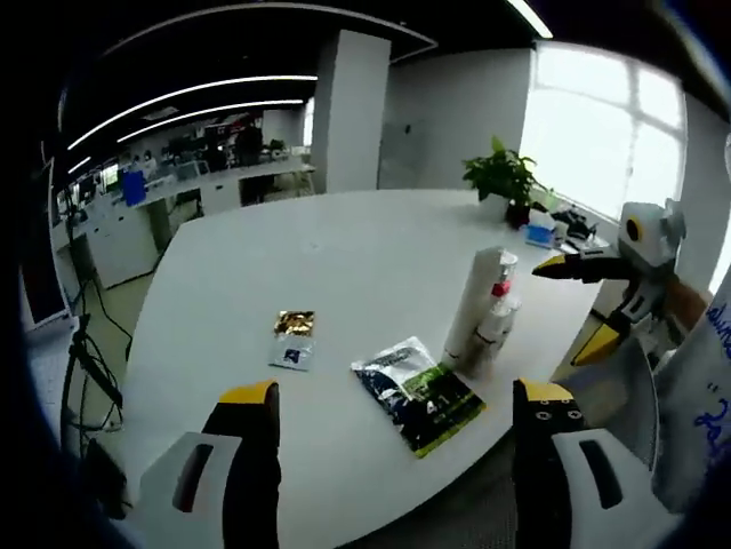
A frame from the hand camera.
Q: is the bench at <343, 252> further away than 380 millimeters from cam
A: yes
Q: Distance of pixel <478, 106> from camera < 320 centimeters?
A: yes
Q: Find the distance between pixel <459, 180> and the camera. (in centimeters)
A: 261.7 centimeters
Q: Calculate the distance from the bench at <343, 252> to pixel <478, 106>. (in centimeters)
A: 260.8 centimeters
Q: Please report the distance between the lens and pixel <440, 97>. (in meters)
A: 2.338 meters
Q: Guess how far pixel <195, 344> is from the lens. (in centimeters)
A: 29.4 centimeters
